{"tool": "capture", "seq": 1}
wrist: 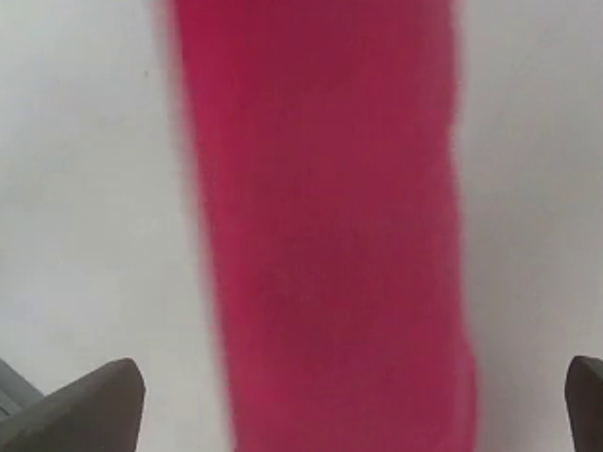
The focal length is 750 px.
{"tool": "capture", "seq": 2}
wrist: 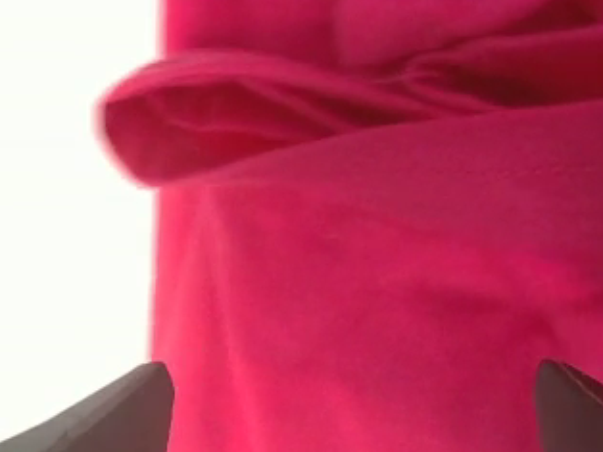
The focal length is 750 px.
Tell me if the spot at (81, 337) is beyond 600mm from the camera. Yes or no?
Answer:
No.
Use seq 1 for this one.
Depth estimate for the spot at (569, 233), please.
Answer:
504mm.
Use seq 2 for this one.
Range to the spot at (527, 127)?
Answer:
153mm.
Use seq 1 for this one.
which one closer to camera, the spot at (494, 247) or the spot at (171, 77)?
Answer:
The spot at (494, 247).
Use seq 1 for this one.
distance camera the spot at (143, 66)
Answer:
692mm.
